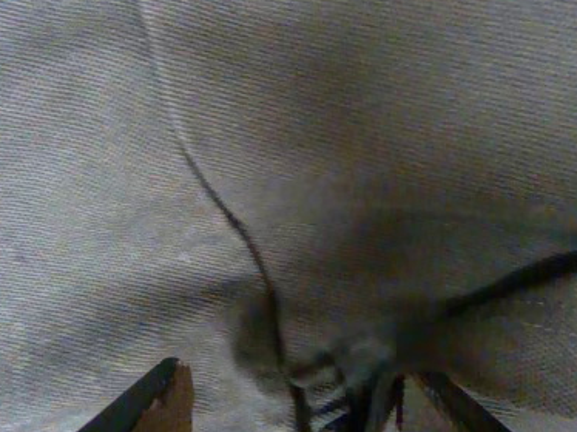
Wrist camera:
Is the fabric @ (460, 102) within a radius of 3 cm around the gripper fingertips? No.
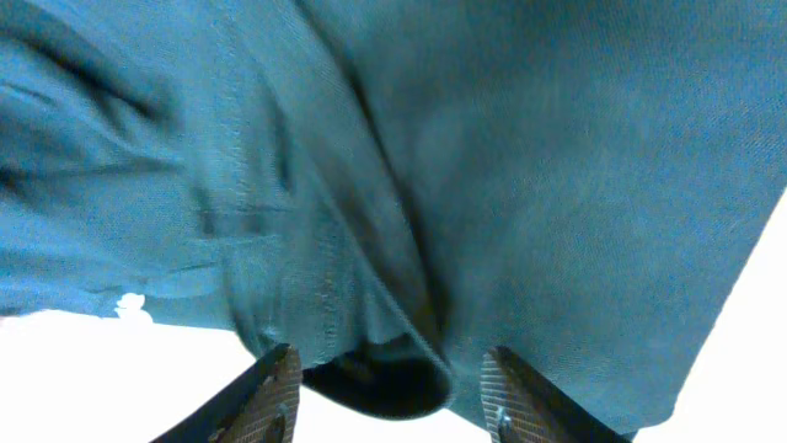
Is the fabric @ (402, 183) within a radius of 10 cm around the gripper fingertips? Yes.
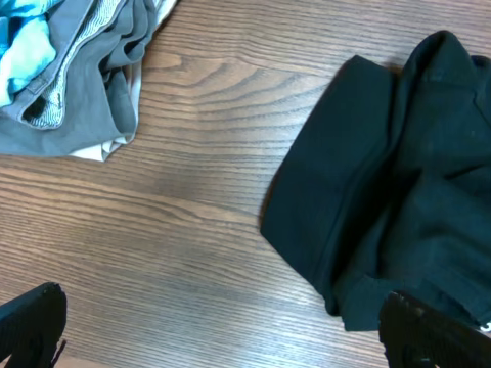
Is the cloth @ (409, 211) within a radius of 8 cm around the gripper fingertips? No.
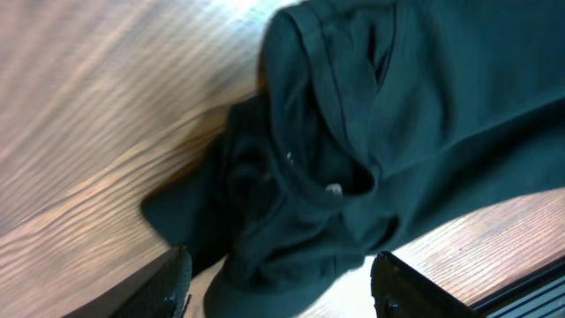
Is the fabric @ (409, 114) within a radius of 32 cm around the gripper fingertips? Yes.
